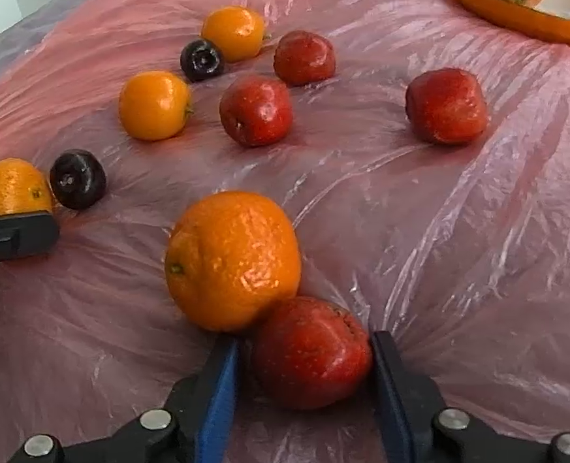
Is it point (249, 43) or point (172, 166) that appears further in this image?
point (249, 43)

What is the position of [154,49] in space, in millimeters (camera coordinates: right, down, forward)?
(-89, -122, 241)

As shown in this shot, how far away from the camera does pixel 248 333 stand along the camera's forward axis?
109mm

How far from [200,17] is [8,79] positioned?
0.179m

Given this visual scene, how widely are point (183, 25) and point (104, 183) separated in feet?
0.512

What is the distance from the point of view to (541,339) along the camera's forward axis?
0.305 feet

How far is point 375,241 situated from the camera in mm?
123

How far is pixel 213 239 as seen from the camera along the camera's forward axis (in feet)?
0.354

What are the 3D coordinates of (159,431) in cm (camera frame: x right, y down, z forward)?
(-2.6, 4.0, 7.2)

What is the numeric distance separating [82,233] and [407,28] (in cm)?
22.1

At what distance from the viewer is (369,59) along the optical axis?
202 millimetres

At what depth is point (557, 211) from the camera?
0.384 feet

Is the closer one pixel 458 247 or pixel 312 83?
pixel 458 247

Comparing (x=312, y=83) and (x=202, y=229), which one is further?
(x=312, y=83)

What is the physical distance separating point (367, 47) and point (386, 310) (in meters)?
0.166

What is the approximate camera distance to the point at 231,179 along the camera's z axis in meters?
0.155

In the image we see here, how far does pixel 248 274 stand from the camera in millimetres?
105

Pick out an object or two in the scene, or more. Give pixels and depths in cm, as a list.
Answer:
- red apple [313, 351]: 9.3 cm
